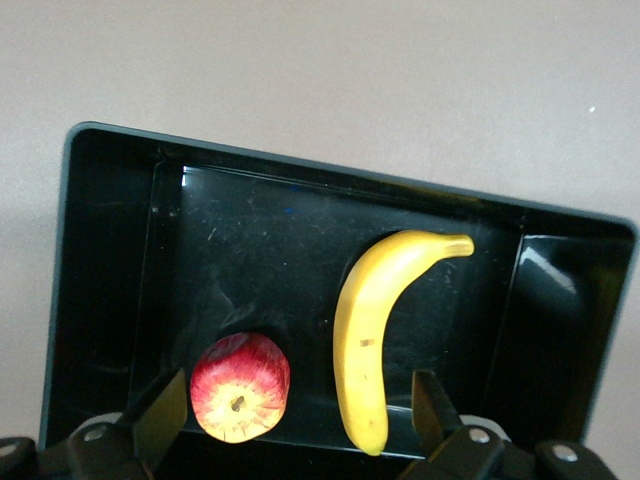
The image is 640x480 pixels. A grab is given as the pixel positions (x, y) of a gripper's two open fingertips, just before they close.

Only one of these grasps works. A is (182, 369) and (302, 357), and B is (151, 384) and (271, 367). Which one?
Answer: A

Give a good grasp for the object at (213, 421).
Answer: [[183, 362], [301, 394]]

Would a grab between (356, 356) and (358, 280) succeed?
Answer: No

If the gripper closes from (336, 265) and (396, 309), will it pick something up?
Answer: Yes

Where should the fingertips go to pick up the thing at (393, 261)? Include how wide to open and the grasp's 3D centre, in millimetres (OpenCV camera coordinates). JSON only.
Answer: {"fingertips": [[321, 305], [393, 333]], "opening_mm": 63, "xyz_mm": [27, 59, 308]}

